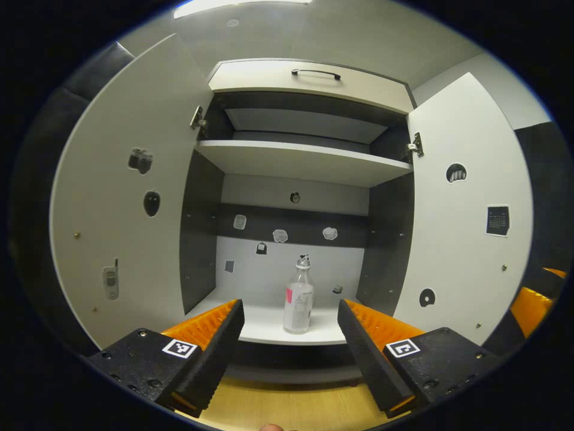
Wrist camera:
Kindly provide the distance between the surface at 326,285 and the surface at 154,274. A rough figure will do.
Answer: Around 49 centimeters.
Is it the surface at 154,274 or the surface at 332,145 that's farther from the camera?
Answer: The surface at 332,145 is the farther one.
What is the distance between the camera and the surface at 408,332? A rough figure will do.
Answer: About 7 centimeters from the camera.
